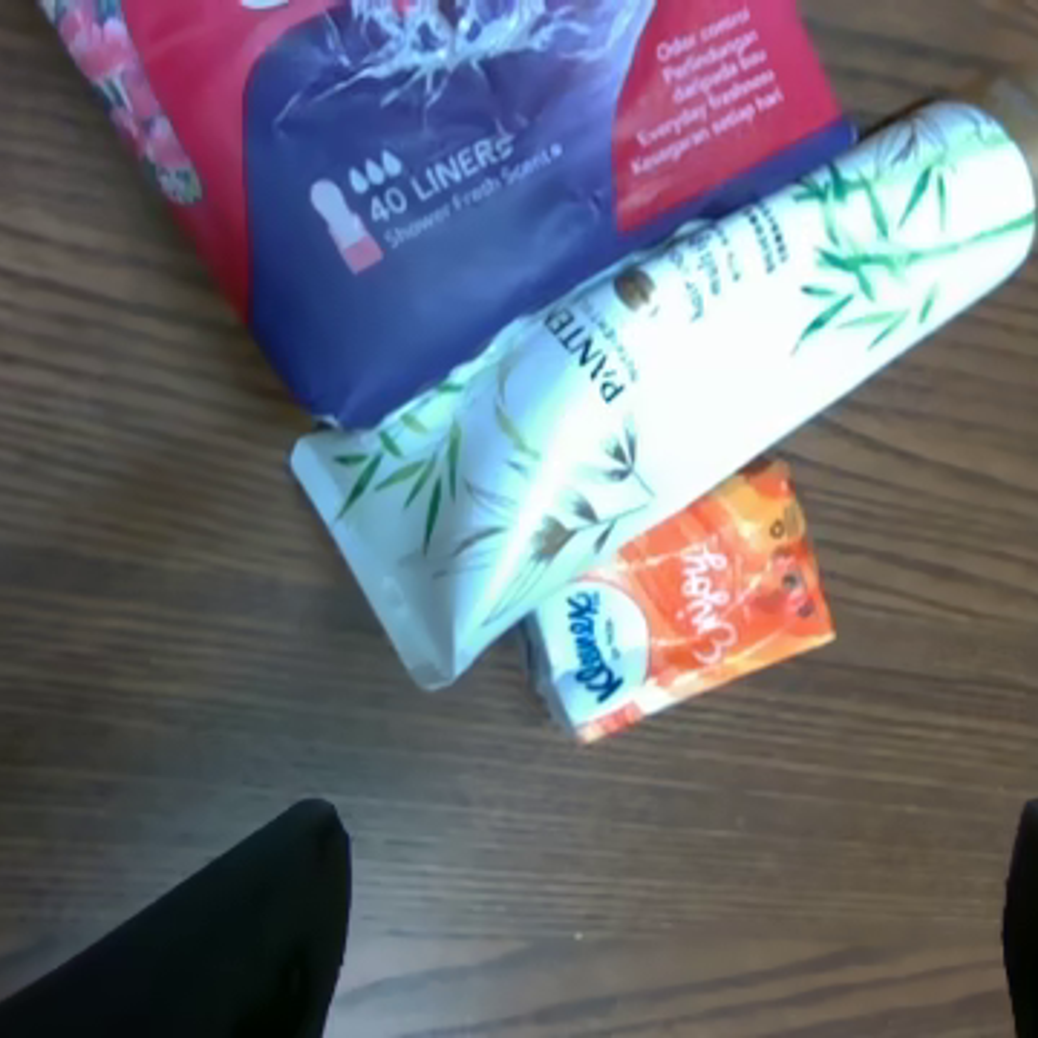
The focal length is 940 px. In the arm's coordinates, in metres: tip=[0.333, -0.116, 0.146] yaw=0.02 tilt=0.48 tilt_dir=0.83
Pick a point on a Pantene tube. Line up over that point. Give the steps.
Pantene tube: pixel (641, 384)
Spot straight below the gripper: (482, 633)
Offset right in the image ≈ 0.035 m
Offset up in the image ≈ 0.051 m
Image right, in the arm's axes = (cos(yaw), sin(yaw)) = (cos(0.02), sin(0.02)) = (1.000, 0.020)
Image up, in the arm's axes = (-sin(yaw), cos(yaw)) = (-0.020, 1.000)
Move = offset right × image right + offset up × image up = 0.035 × (1.000, 0.020) + 0.051 × (-0.020, 1.000) = (0.034, 0.052) m
Goal = tip + move = (0.333, -0.116) + (0.034, 0.052) = (0.367, -0.064) m
Length of the move = √(0.034² + 0.052²) = 0.062 m
Lined up before moving (within 0.02 m)? 0.062 ≥ 0.02, so no
